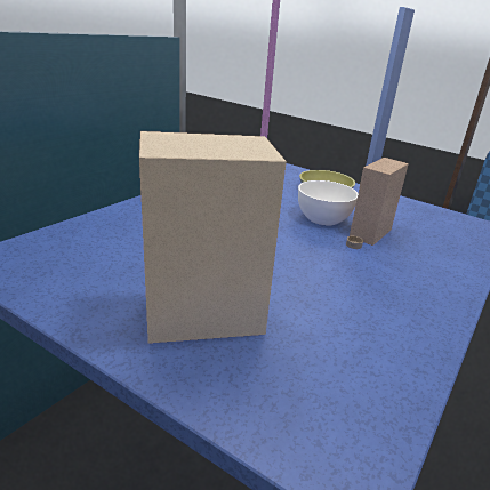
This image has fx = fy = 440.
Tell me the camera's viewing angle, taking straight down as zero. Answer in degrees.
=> ~63°
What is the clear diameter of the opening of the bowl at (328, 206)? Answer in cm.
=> ~12 cm
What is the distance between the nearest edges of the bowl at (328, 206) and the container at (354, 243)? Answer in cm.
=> ~6 cm
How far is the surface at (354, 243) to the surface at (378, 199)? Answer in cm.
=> ~9 cm
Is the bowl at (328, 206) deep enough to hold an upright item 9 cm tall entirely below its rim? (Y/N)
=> N
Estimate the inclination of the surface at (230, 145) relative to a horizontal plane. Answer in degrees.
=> ~0°
